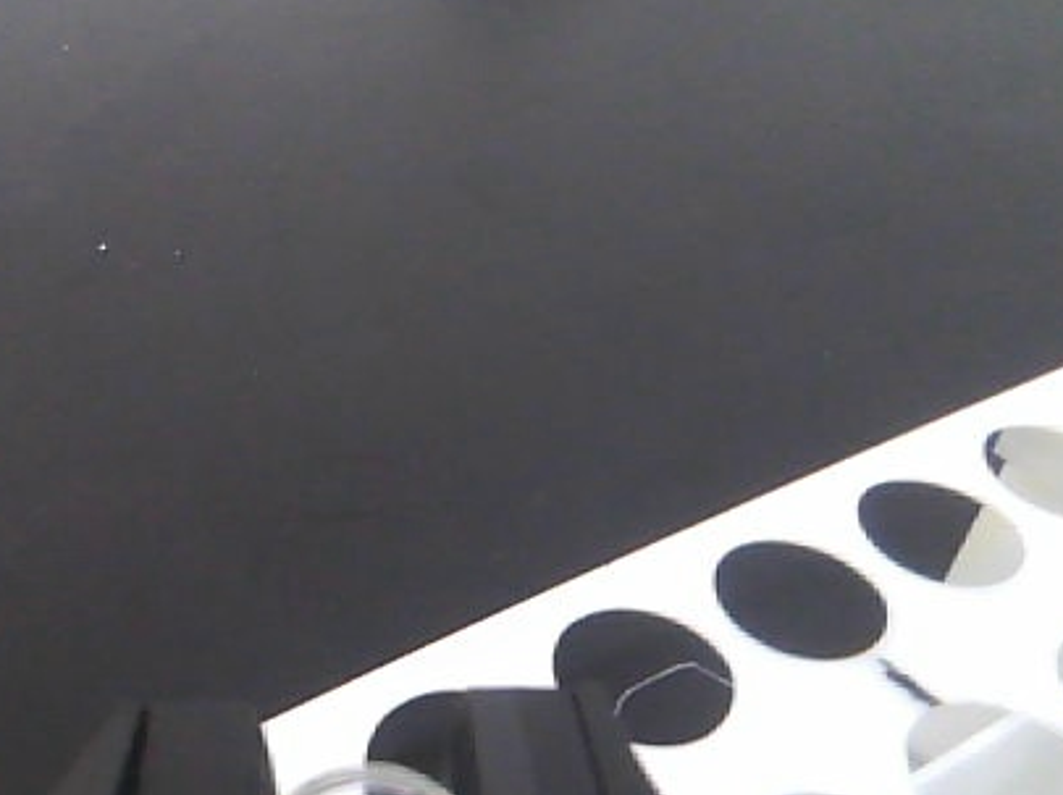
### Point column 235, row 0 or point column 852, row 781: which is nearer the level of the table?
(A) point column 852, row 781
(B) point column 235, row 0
B

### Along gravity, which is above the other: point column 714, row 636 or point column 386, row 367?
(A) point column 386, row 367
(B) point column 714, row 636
B

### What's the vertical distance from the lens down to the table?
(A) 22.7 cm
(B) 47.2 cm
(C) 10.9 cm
A

